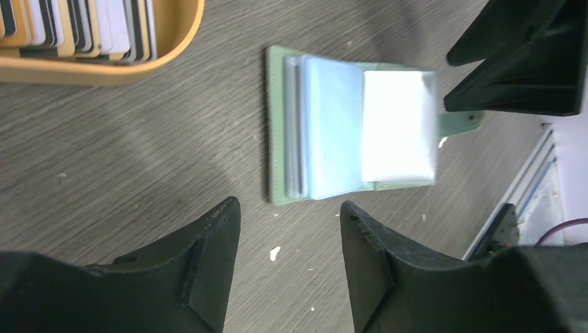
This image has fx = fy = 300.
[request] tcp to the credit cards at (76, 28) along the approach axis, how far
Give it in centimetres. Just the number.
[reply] 3.4
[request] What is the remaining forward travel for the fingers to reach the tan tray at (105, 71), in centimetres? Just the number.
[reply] 1.7
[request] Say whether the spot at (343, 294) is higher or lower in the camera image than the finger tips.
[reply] lower
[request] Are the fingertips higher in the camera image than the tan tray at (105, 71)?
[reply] no
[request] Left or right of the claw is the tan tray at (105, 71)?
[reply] left
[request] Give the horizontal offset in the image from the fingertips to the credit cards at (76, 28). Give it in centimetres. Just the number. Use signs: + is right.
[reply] -8.3
